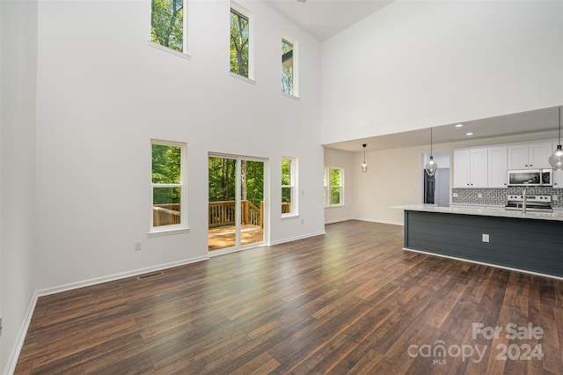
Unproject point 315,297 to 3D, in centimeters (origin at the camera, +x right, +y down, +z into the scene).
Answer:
(42, 134, 297)

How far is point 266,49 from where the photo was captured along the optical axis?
5531 millimetres

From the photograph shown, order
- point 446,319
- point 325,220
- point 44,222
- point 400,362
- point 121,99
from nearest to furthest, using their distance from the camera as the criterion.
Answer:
point 400,362
point 446,319
point 44,222
point 121,99
point 325,220

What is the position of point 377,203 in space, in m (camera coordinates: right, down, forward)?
(3.60, 0.61, 9.05)

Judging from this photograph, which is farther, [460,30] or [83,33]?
[460,30]

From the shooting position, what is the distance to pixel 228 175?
16.5ft

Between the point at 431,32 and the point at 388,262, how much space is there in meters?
4.69

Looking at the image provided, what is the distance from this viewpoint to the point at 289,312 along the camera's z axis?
8.57 ft

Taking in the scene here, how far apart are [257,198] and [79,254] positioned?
10.7ft

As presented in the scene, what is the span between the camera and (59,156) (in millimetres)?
3137

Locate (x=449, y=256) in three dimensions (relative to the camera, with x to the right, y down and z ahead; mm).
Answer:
(3203, 1320, 4637)

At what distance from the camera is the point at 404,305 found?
277 centimetres

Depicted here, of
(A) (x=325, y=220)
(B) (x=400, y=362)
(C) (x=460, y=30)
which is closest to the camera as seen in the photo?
(B) (x=400, y=362)

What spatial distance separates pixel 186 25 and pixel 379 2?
4369 millimetres

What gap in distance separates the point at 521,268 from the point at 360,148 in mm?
5295

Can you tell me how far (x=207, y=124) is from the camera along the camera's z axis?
454cm

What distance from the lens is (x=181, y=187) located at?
14.1ft

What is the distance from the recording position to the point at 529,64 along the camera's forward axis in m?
3.86

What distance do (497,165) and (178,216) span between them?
749cm

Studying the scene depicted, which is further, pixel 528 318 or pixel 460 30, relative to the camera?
pixel 460 30

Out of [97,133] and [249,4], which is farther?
[249,4]

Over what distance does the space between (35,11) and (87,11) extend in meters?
0.59

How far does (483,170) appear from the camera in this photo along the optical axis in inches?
247
